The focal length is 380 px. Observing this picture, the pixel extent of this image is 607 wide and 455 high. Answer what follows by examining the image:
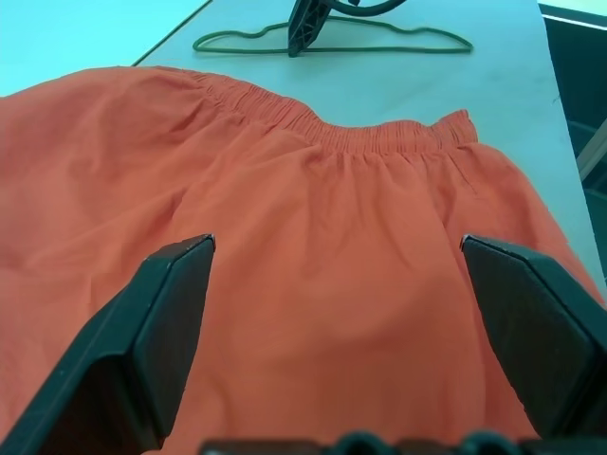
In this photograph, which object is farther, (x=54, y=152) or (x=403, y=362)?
(x=54, y=152)

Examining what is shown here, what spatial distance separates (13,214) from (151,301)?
0.213 m

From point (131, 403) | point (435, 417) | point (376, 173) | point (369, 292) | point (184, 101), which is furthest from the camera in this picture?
point (184, 101)

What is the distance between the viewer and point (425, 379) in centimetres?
15.0

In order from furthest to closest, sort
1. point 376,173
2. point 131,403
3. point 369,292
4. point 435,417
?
point 376,173
point 369,292
point 435,417
point 131,403

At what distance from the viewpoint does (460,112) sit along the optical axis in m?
0.251

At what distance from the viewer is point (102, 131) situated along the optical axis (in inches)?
9.81

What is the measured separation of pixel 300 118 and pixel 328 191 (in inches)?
3.22

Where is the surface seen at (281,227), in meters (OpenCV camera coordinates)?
(-0.011, 0.000, 0.193)

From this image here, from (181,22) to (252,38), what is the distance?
9.2 centimetres

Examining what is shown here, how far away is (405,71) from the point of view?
33.8cm

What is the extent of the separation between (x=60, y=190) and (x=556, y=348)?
26.3cm

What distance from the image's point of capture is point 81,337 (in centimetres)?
6.2

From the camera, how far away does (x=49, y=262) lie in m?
0.199

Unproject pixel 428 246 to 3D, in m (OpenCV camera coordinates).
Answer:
(0.062, 0.009, 0.184)

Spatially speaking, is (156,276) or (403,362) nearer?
(156,276)

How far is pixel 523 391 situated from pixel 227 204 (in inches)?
6.54

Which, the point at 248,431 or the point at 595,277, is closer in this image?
the point at 248,431

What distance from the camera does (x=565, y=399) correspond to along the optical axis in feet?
0.210

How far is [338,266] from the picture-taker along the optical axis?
0.183 metres

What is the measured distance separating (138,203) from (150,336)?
0.179 m

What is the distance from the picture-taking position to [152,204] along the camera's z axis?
22.1 centimetres

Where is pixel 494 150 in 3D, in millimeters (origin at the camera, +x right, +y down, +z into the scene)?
(114, -46, 222)
